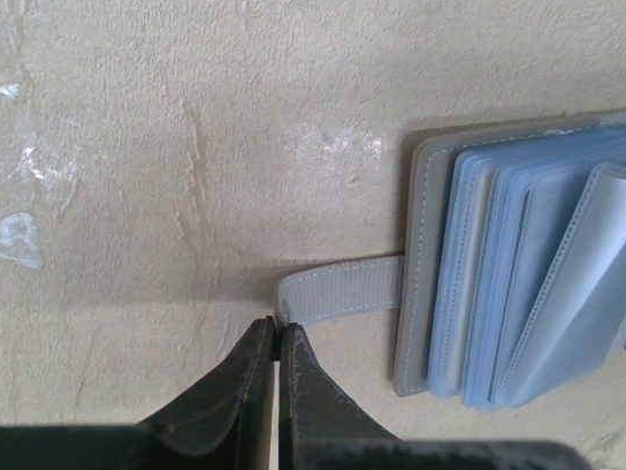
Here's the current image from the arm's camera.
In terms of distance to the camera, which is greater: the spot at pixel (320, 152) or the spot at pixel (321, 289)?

the spot at pixel (321, 289)

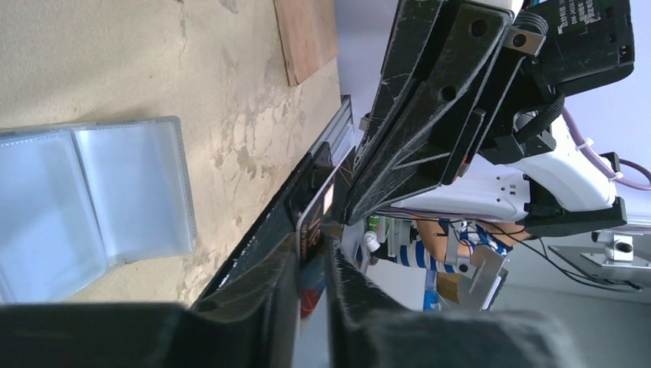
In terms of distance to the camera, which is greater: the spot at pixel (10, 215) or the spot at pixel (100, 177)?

the spot at pixel (100, 177)

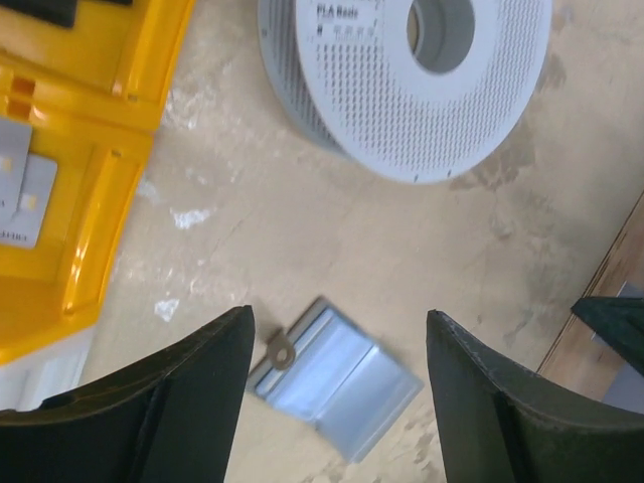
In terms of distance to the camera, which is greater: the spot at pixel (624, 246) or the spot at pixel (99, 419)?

the spot at pixel (624, 246)

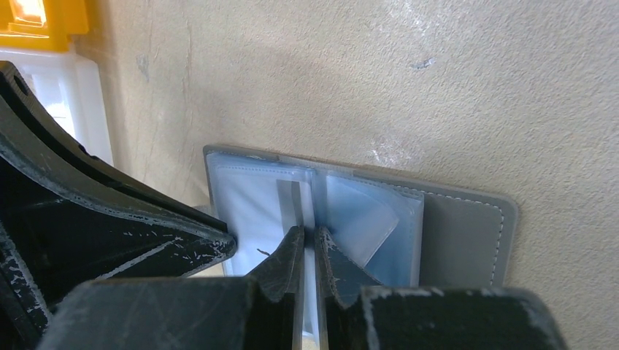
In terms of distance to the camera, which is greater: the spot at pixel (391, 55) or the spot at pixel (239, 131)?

the spot at pixel (239, 131)

